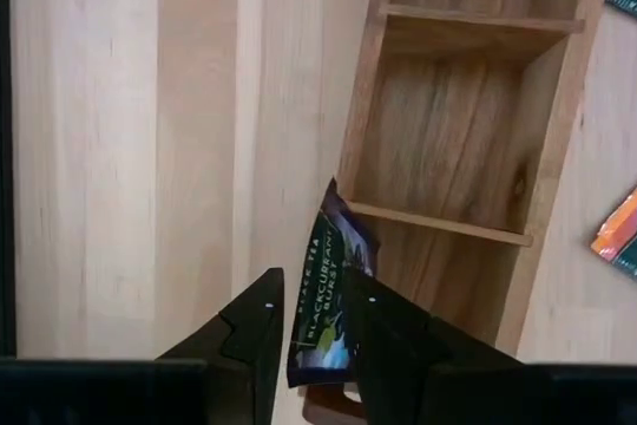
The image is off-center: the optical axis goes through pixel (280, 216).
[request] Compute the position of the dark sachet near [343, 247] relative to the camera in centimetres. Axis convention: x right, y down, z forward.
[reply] (2.4, 1.2, 14.5)
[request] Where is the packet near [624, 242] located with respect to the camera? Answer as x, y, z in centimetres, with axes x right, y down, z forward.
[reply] (15.7, 1.2, 17.2)
